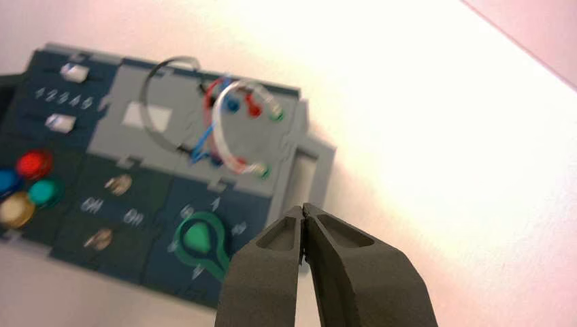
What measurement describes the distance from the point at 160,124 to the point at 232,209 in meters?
0.116

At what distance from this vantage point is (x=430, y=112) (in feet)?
1.157

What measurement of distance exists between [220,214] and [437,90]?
0.298 m

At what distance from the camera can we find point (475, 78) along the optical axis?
0.355m

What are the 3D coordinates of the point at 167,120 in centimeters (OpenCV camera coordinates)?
(-11.9, -4.6, 29.3)

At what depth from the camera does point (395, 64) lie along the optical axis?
0.369 m

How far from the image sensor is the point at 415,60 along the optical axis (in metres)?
0.367

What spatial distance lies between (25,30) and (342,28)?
1.579 ft

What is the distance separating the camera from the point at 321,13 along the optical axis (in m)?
0.394

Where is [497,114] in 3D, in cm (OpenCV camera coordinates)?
(25.5, -6.1, 34.4)

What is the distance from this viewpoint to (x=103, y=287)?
0.354 meters

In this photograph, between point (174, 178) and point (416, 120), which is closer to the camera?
point (174, 178)

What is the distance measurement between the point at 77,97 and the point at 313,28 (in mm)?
297

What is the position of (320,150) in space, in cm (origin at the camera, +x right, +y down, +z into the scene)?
(3.4, -1.4, 27.0)

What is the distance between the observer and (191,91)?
296 millimetres

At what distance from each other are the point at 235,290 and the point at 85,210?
0.282m

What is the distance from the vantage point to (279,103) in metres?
0.282

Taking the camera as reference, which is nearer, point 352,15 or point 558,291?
point 558,291

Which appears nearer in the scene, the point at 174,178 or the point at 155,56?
the point at 174,178

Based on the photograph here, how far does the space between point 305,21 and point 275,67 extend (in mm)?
78

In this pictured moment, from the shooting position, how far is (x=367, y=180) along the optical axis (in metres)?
0.345
